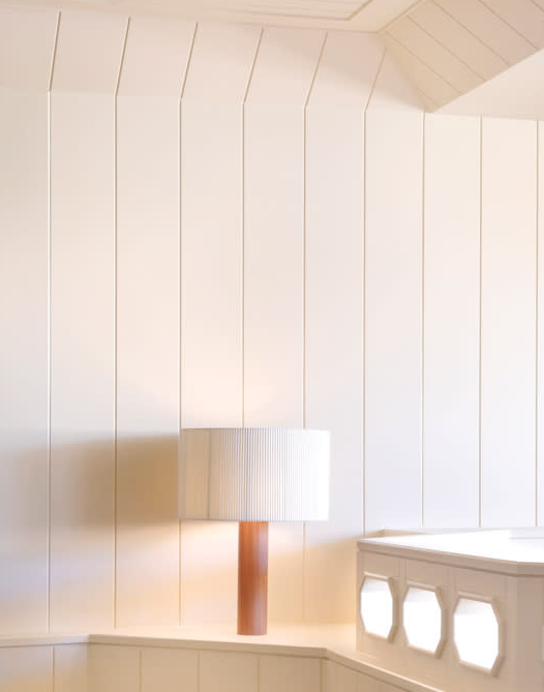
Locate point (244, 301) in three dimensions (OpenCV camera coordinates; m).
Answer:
(-0.10, -0.16, 5.12)

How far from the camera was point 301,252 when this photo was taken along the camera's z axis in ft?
17.0

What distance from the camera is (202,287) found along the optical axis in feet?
16.7

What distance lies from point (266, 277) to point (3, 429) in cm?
108

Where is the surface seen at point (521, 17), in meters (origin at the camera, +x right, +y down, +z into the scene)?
(0.74, -0.97, 4.26)

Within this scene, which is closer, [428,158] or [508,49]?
[508,49]

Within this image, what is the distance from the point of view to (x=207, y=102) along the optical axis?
515 centimetres

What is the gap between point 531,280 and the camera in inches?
209

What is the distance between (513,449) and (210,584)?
1248mm

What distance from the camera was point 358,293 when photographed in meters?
5.21

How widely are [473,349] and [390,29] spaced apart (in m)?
1.18

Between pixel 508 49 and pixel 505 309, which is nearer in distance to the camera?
pixel 508 49

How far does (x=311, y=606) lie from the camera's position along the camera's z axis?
5078 mm

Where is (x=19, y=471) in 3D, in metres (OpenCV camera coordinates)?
(-0.87, 0.43, 4.87)

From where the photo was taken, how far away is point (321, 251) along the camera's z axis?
5.20 metres

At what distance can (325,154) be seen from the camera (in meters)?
5.23

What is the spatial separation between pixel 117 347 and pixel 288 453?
0.80 m

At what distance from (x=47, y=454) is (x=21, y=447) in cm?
9

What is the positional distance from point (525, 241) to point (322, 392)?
977mm

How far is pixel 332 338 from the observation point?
5175 mm
